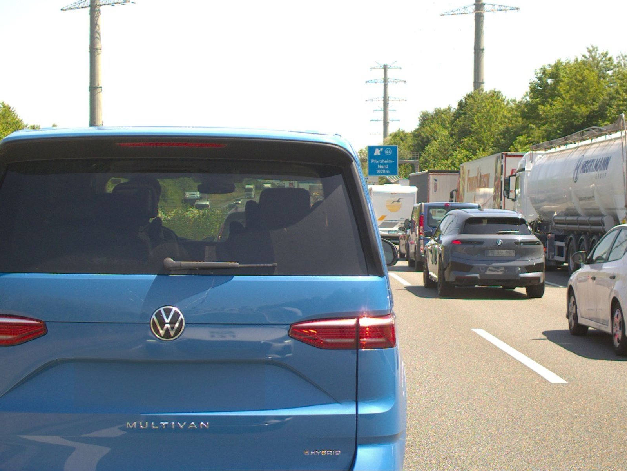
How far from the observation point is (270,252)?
5057mm

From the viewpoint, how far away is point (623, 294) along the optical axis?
14648 millimetres

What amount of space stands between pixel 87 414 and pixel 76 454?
152mm

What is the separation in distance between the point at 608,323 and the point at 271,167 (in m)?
11.5

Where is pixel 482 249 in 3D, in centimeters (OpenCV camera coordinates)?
(314, 26, 2487)

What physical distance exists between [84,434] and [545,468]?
158 inches

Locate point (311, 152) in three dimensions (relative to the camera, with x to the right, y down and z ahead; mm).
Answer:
(-8, -309, 5016)

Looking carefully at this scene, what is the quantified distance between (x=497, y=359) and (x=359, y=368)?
958 centimetres

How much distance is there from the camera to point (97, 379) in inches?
197

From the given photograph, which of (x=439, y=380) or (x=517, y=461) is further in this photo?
(x=439, y=380)

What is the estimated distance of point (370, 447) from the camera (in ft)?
16.6

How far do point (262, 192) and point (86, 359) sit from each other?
90 cm

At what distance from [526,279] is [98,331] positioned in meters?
20.5

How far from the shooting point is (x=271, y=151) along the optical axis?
502 cm

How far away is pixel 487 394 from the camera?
11.6 meters

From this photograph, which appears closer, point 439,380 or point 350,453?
point 350,453

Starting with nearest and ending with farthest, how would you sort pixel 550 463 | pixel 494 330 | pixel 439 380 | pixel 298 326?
pixel 298 326
pixel 550 463
pixel 439 380
pixel 494 330

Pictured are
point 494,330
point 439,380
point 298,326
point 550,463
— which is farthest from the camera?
point 494,330

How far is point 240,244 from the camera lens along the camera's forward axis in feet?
16.7

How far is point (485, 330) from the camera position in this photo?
18.1 meters

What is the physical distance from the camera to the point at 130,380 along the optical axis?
501 cm

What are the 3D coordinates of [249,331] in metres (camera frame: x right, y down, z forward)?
(-0.24, 0.35, 4.99)

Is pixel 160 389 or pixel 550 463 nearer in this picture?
pixel 160 389
